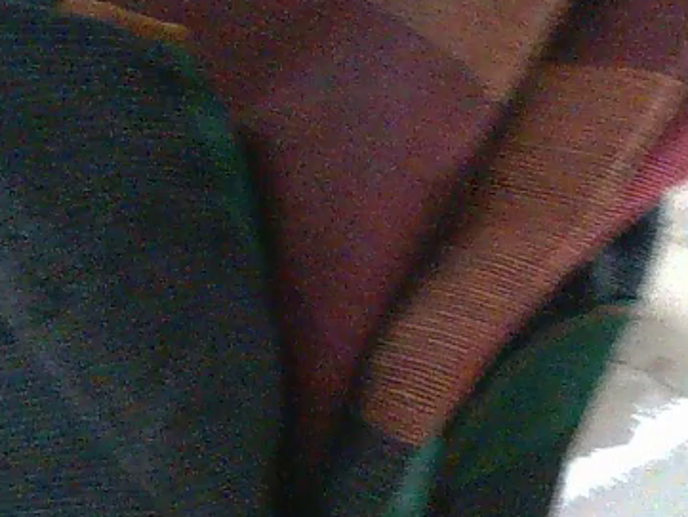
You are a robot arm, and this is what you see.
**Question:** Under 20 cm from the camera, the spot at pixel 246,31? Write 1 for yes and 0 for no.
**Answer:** 1

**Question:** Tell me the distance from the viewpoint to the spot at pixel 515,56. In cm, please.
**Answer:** 8.9

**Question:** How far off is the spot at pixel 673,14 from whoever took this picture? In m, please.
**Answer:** 0.086

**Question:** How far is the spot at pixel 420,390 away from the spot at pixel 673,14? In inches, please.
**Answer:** 2.1

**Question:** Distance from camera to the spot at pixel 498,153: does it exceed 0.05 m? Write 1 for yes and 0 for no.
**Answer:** 1

